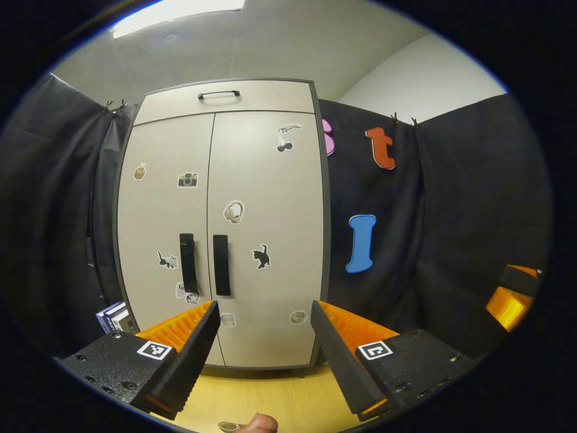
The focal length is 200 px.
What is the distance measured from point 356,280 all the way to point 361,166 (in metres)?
0.626

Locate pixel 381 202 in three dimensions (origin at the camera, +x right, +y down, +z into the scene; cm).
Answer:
(47.4, -7.7, 88.9)

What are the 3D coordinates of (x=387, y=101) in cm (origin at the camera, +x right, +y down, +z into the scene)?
(96.2, -119.3, 129.6)

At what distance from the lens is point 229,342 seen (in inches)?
14.71

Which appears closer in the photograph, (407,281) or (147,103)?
(147,103)

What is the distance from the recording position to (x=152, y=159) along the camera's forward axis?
35.6 cm

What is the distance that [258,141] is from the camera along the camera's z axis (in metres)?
0.403

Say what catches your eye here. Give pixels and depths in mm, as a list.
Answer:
- beige cabinet (219,228): 382 mm

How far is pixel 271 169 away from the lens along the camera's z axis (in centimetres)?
40.5

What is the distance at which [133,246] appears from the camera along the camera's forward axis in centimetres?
34.1

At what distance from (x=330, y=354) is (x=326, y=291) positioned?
35.0 cm

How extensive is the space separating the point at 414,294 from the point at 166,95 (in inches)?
60.96

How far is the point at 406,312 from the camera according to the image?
88.7 cm

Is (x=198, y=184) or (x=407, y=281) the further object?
(x=407, y=281)

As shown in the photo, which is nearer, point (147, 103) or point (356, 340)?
point (356, 340)

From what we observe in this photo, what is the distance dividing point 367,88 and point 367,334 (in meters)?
2.304

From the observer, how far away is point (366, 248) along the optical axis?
0.866 m

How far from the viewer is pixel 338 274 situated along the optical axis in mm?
835
